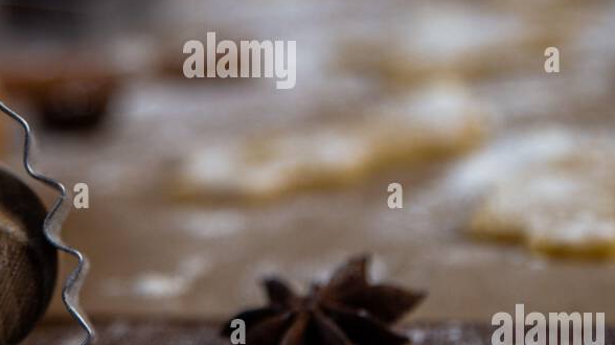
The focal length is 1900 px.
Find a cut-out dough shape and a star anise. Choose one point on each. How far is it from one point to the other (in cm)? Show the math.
Cut-out dough shape: at (338, 146), depth: about 39.7 cm
Star anise: at (321, 328), depth: about 30.9 cm
Offset across the image: about 2.9 cm
Depth offset = 39.7 - 30.9 = 8.8 cm
Total distance = sqrt(offset across the image^2 + depth offset^2) = sqrt(2.9^2 + 8.8^2) = 9.3 cm
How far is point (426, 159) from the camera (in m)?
0.401
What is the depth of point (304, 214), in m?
0.376
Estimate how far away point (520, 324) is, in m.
0.318
